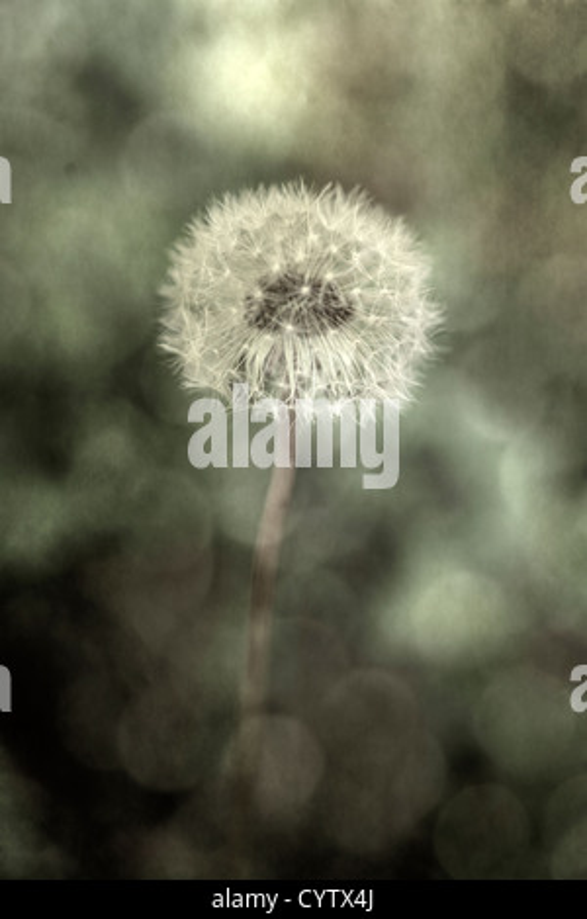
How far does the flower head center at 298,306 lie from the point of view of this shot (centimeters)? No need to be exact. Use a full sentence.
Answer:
The flower head center at 298,306 sits 17 cm from the camera.
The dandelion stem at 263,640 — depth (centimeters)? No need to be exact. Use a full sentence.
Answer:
Relative to the camera, the dandelion stem at 263,640 sits at a depth of 19 cm.
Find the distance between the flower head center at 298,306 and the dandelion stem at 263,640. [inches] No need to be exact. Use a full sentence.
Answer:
As the crow flies, the flower head center at 298,306 to the dandelion stem at 263,640 is 2 in.
